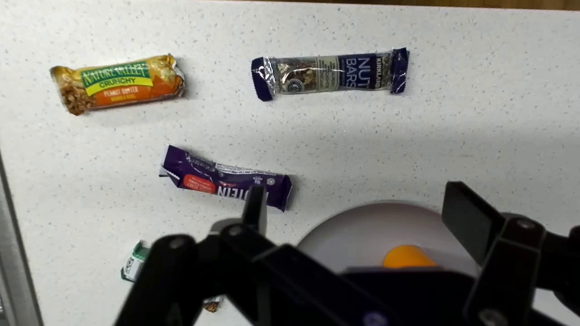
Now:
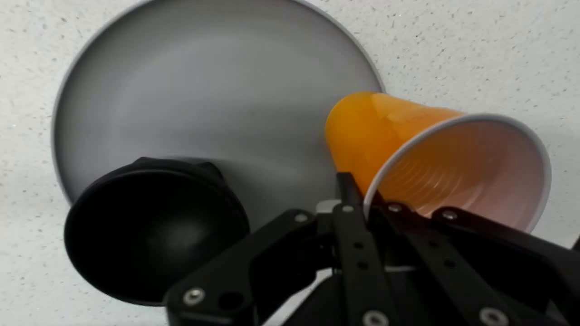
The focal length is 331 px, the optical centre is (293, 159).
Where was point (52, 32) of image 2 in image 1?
[280, 231]
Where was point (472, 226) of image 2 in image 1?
on the gripper
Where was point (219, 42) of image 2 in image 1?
[366, 225]
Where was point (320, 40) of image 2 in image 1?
[426, 218]
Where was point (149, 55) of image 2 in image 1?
[328, 236]
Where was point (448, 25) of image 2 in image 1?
[511, 197]
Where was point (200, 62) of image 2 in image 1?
[355, 236]
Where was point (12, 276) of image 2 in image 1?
out of view
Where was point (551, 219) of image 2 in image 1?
out of view
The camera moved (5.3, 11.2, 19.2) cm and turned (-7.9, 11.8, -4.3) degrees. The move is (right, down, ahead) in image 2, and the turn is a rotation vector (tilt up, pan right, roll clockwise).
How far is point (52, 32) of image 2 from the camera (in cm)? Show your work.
Same point in image 1: (280, 231)
Lens distortion: small
Without the rotation = (280, 231) rotated by (7.9, -11.8, 4.3) degrees = (207, 182)
Shift in x = 207 - 52 = 155 px
Pixels from centre = 207 - 293 = -86 px
Depth = (focal length * move right - pixels from centre * move ahead) / shift = (331 * 5.3 - (-86) * 19.2) / 155 = (1754.3 - (-1651.2)) / 155 = 3405.5 / 155 = 22.0 cm
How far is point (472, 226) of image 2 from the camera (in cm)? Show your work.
Same point in image 1: it moves with the camera, so can't triangulate
Depth ~ 11.4 cm
